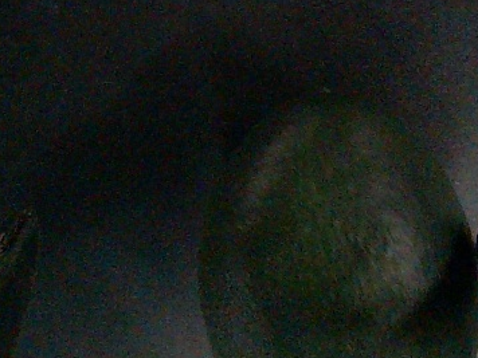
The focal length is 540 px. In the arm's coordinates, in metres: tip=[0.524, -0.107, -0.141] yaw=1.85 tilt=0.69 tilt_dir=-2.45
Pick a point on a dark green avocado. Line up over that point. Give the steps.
Dark green avocado: pixel (341, 266)
Where the gripper would land: (256, 229)
Gap right in the picture ≈ 0.017 m
Gap up in the picture ≈ -0.004 m
Picture right, in the arm's axes = (cos(yaw), sin(yaw)) = (cos(1.85), sin(1.85)) = (-0.276, 0.961)
Picture up, in the arm's axes = (-sin(yaw), cos(yaw)) = (-0.961, -0.276)
Move = gap right × picture right + gap up × picture up = 0.017 × (-0.276, 0.961) + (-0.004) × (-0.961, -0.276) = (-0.001, 0.017) m
Goal = tip + move = (0.524, -0.107) + (-0.001, 0.017) = (0.523, -0.090) m
Distance to move = √((-0.001)² + 0.017²) = 0.017 m
Lined up before moving (within 0.02 m)? 0.017 < 0.02, so yes
